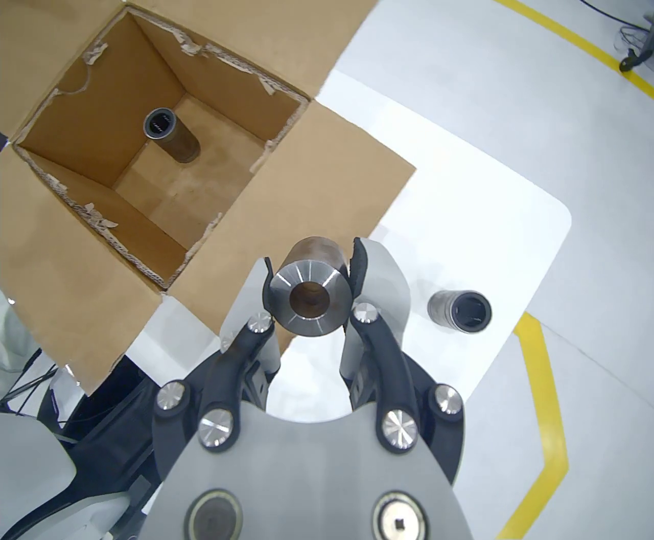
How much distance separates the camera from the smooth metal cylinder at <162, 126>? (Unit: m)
about 0.363 m
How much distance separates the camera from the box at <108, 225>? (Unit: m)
about 0.252 m
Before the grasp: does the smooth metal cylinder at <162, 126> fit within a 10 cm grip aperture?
yep
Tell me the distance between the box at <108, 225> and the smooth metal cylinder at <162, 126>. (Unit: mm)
about 202 mm
